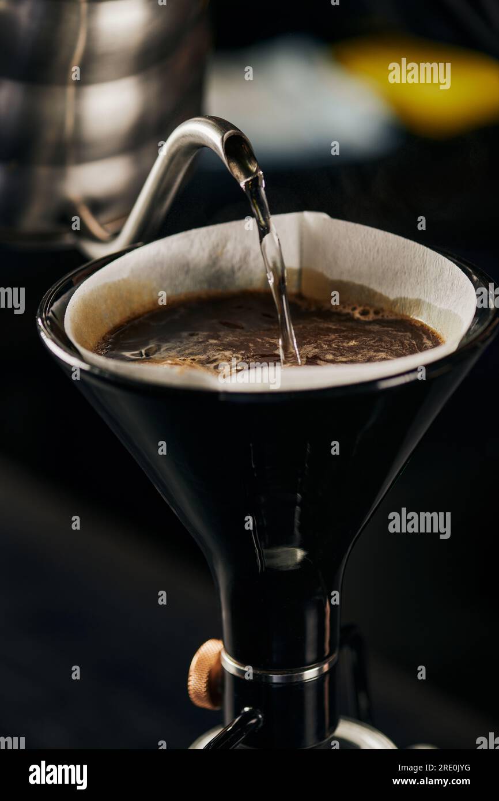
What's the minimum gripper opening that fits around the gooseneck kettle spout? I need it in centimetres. Roughly 1.1 centimetres.
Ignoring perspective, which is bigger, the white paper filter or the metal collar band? The white paper filter.
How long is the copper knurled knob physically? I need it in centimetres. Roughly 2.1 centimetres.
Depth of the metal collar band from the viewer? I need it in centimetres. Roughly 42.0 centimetres.
